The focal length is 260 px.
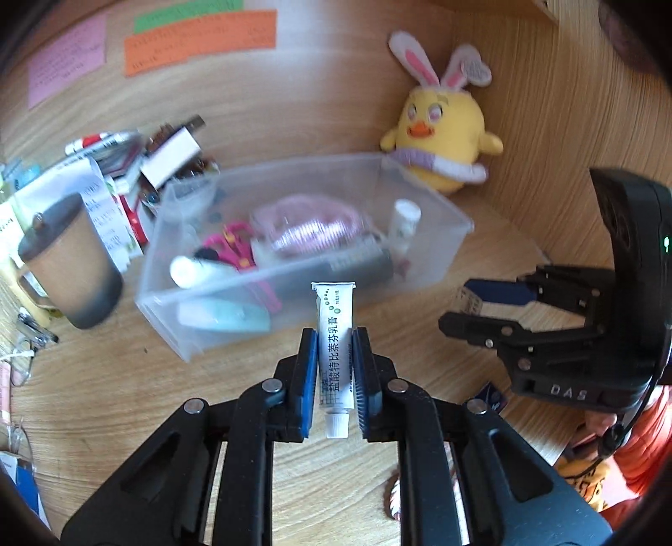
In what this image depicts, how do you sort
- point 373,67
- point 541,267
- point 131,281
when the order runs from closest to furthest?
point 541,267
point 131,281
point 373,67

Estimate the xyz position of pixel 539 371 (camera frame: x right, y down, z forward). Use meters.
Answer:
(0.091, 0.045, 0.083)

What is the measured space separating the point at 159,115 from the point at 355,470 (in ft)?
1.41

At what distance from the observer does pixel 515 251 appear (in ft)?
0.99

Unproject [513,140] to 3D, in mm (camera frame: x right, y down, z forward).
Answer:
(280, -206, 297)

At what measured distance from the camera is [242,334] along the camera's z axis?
18.5cm

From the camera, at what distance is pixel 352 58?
29.4 cm

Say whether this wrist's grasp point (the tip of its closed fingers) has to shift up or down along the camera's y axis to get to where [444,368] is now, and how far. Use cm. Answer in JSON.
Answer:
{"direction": "down", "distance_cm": 4.3}

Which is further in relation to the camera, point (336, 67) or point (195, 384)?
point (336, 67)

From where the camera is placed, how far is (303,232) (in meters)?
0.18

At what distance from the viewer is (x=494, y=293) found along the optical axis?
6.51 inches

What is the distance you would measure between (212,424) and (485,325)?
0.475 ft

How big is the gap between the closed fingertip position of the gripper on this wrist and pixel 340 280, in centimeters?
6.0

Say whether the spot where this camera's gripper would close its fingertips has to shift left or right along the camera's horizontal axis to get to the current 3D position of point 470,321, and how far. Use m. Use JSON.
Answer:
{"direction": "right", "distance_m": 0.083}

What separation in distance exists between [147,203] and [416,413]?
32.3 centimetres

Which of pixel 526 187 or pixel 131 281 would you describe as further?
pixel 526 187

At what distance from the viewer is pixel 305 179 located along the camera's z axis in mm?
280

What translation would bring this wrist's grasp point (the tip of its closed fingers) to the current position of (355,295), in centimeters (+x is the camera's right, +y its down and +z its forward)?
(1.6, -1.6, 7.6)

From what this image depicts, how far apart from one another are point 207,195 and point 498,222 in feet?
1.35

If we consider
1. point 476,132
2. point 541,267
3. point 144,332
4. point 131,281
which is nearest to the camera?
point 541,267

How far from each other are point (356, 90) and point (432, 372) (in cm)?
40.2

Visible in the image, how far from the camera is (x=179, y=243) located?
0.22 meters

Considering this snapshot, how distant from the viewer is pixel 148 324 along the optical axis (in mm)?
189

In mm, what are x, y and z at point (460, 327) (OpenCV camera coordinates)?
(79, 35, 147)

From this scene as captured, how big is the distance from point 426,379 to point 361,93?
40.8cm

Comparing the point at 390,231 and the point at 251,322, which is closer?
the point at 251,322

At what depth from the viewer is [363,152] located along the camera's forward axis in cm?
42.8
